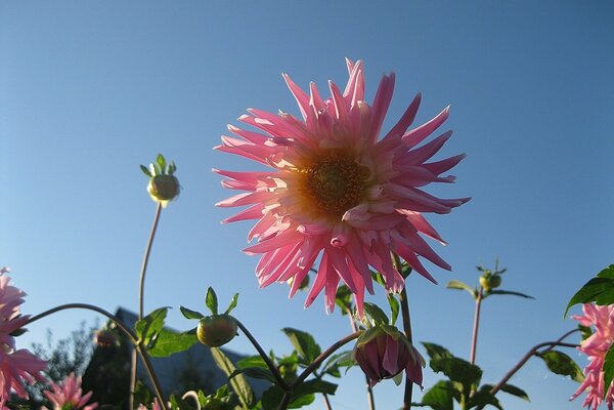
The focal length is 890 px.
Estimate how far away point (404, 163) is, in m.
0.442
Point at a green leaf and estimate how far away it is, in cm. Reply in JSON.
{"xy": [457, 370], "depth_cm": 53.1}
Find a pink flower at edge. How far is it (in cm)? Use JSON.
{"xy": [339, 189], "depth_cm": 48.5}
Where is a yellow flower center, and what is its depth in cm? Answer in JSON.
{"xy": [334, 183], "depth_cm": 48.6}
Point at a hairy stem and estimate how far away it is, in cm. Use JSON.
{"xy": [476, 326], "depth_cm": 65.9}
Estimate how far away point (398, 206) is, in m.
0.443
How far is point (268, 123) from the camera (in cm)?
45.3
